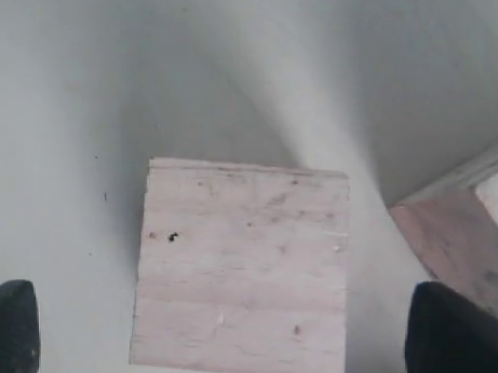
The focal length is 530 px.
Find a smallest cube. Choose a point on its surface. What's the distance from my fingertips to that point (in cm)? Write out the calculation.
Where the fingertips would meet: at (219, 313), depth ≈ 12.0 cm
Smallest cube: at (241, 294), depth ≈ 15.2 cm
Ahead = object depth - fingertip depth = 15.2 - 12.0 = 3.2 cm
Right of the fingertips ≈ 0.6 cm
Down from the fingertips ≈ 0.3 cm
Straight-line distance = sqrt(ahead^2 + right^2 + down^2) = sqrt(3.2^2 + 0.6^2 + 0.3^2) = 3.3 cm
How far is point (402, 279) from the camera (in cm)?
21.2
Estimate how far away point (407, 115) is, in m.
0.221
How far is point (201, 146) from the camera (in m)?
0.222
